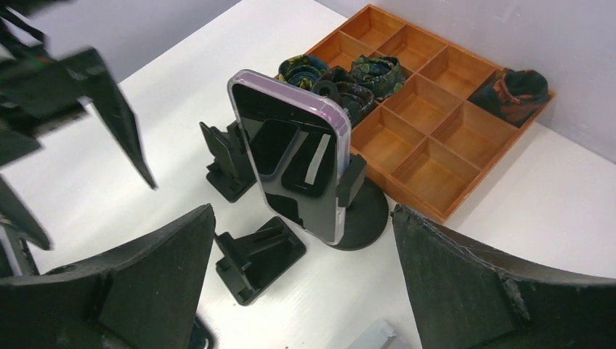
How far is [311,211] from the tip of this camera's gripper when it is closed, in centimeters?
8.6

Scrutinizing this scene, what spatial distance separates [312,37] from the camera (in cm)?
63.0

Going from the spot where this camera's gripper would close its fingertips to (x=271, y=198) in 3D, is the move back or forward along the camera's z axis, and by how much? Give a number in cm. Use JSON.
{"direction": "forward", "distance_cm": 11.4}

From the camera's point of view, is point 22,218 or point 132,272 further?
point 22,218

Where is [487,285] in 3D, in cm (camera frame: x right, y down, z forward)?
(4.2, 2.5, 7.2)

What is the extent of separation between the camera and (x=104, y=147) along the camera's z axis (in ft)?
1.866

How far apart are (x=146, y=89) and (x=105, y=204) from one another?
0.249 meters

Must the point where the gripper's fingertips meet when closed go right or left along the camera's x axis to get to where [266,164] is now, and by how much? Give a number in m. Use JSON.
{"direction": "left", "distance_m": 0.027}

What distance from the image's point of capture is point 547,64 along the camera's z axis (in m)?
0.423

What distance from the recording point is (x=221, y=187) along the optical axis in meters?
0.485

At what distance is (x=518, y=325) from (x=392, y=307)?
1.165ft

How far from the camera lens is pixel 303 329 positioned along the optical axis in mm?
386

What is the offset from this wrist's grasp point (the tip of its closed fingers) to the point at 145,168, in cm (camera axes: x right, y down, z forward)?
(-14.0, -2.3, 12.6)

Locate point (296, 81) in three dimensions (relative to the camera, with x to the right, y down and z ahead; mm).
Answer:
(-16, -155, 518)

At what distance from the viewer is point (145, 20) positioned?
65.9cm

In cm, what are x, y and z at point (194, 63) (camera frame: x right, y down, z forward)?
(-23.0, -23.0, 64.2)

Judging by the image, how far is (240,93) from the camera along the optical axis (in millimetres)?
173

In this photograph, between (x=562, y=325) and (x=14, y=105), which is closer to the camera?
(x=562, y=325)

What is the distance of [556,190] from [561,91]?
0.137 m

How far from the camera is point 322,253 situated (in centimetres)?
42.8

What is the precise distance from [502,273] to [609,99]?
484 millimetres

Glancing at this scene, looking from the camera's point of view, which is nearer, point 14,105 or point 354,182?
point 354,182

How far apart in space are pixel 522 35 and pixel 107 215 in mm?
669

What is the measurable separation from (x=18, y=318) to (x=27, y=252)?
0.599 meters

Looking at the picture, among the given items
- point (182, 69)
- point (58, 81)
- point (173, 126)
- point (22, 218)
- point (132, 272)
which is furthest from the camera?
point (182, 69)

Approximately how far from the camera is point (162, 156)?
21.34 inches

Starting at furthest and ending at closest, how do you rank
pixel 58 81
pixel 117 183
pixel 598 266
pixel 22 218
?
pixel 117 183 > pixel 598 266 > pixel 22 218 > pixel 58 81
